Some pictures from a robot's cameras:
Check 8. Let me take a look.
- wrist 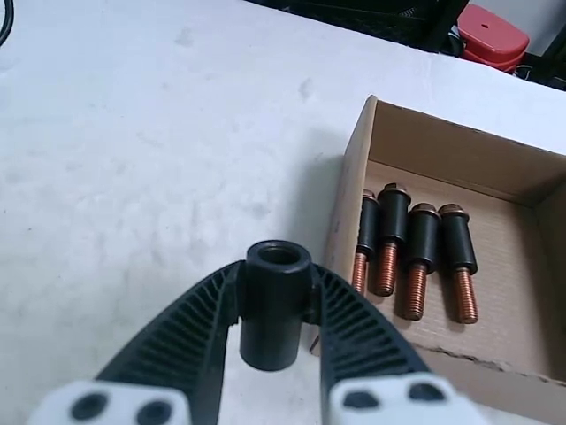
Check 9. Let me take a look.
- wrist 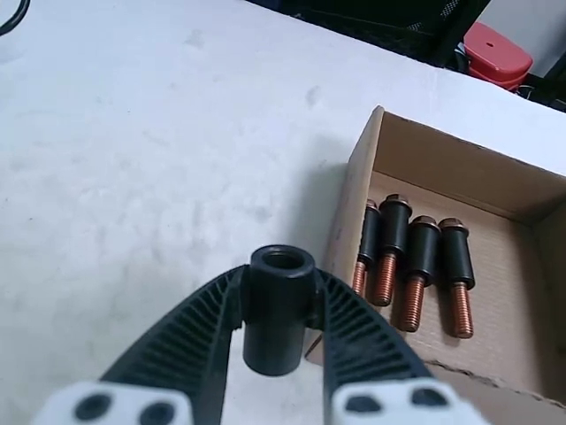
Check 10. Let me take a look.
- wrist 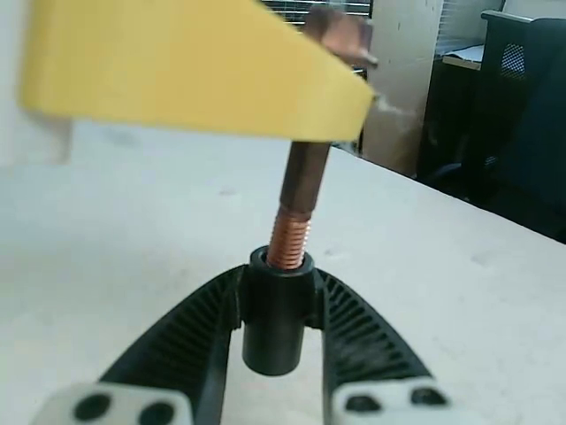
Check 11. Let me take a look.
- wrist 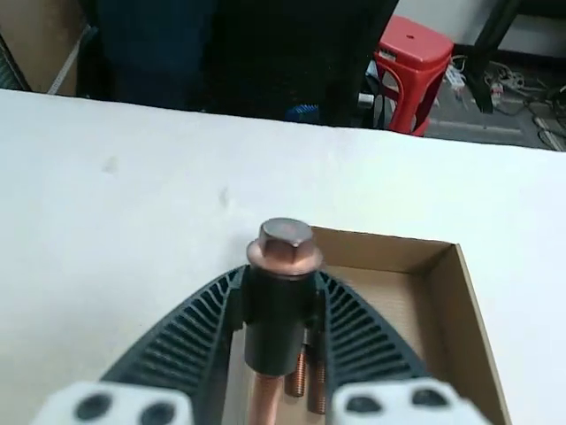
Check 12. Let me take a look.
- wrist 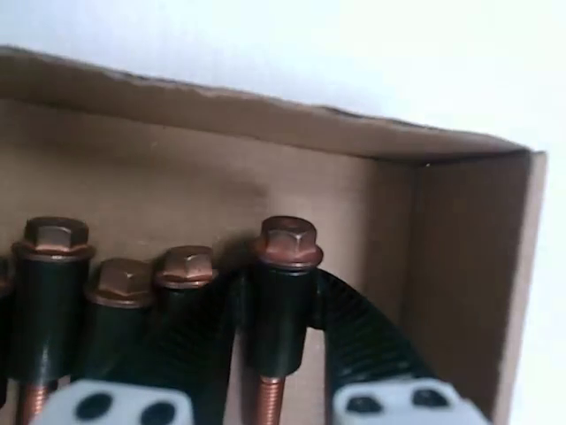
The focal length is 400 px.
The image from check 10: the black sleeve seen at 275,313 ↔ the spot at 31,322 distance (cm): 21.2
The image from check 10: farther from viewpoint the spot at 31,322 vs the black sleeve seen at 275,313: spot at 31,322
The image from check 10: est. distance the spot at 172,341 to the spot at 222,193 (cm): 32.9
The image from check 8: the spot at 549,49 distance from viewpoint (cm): 204.3
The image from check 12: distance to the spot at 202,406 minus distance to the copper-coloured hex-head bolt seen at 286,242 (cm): -3.0
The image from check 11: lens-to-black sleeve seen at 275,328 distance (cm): 12.3
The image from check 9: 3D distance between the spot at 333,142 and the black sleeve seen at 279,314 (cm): 20.0
